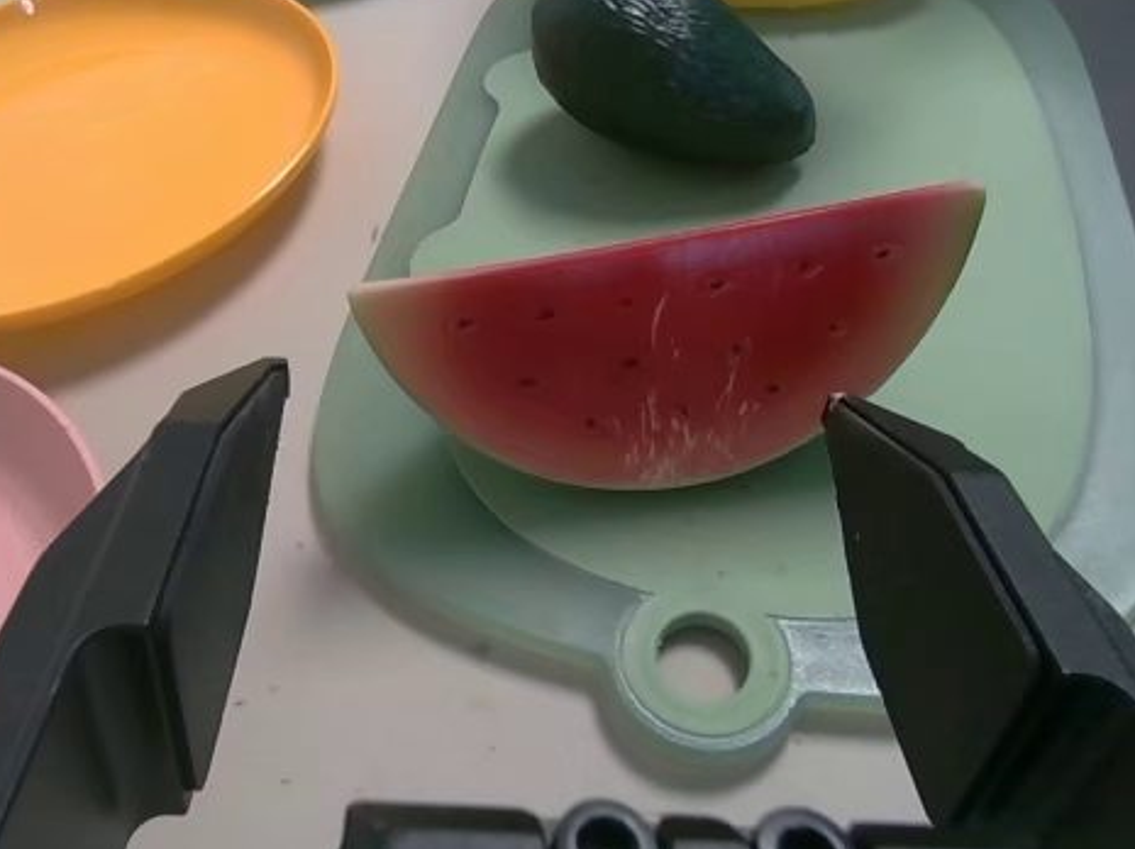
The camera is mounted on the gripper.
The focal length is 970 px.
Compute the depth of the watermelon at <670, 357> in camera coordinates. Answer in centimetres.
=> Approximately 18.1 centimetres.
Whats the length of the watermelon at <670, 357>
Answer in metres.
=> Approximately 0.099 metres.
